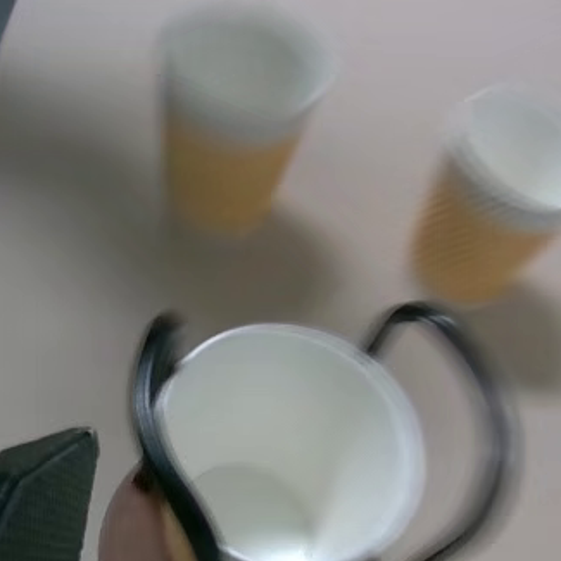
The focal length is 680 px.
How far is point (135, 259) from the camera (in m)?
0.327
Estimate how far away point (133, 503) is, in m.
0.256
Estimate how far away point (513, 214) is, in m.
0.297
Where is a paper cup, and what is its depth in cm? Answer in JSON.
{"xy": [530, 161], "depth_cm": 32.0}
